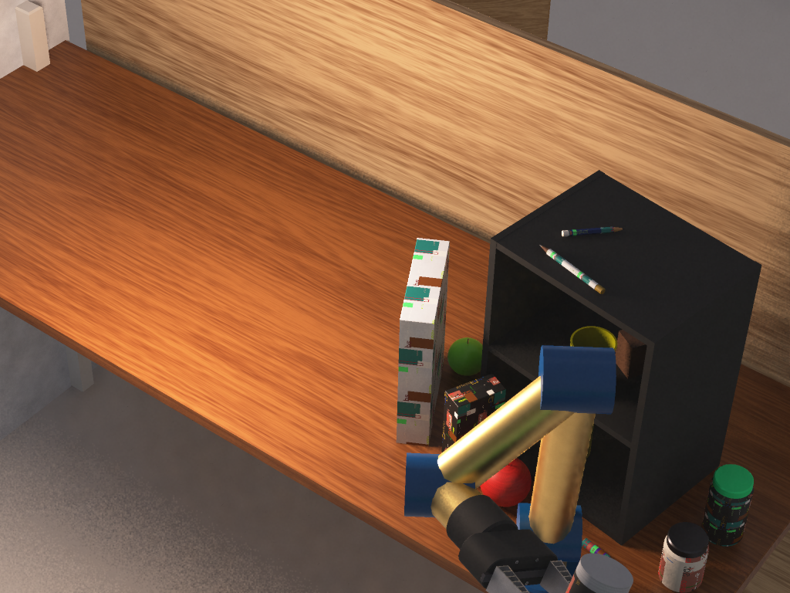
[request] How far away does the pencil located at (590, 231) sit from the point where this was shot? Use feet. Format: JSON
[reply] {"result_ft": 8.3}
[request] Measure how far the box located at (422, 341) and the pen located at (574, 270) are from each other. Use feet. Format: JSON
[reply] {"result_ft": 1.0}
[request] What depth does the camera see the pen located at (574, 270) at? Use feet. Format: JSON
[reply] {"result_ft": 8.0}
[request] Say the depth of the box located at (422, 341). Use feet. Format: JSON
[reply] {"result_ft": 8.6}
[request] Measure the straight-line distance from the pencil located at (590, 231) to the surface at (514, 381). Use feet. Format: JSON
[reply] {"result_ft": 1.2}
